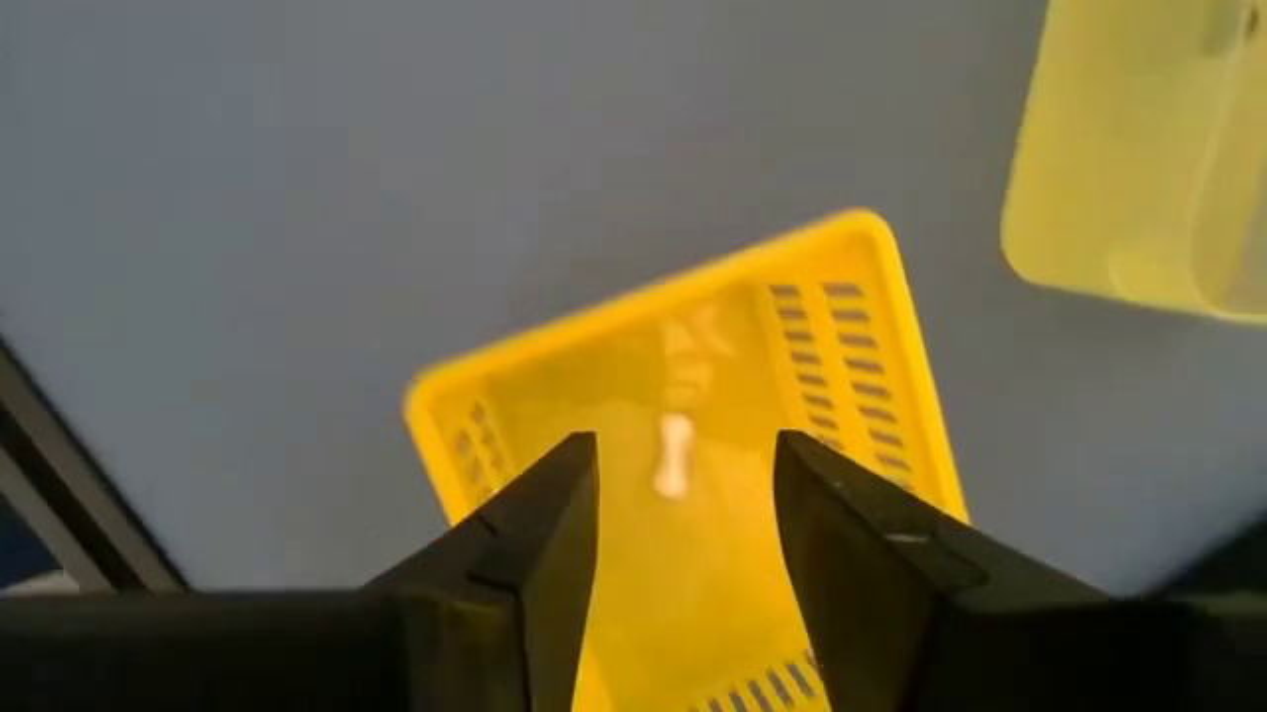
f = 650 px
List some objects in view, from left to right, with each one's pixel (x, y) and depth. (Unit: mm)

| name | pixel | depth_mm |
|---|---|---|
| small white object | [678, 430] | 199 |
| yellow plastic basket | [814, 329] | 180 |
| pale yellow plastic container | [1139, 173] | 221 |

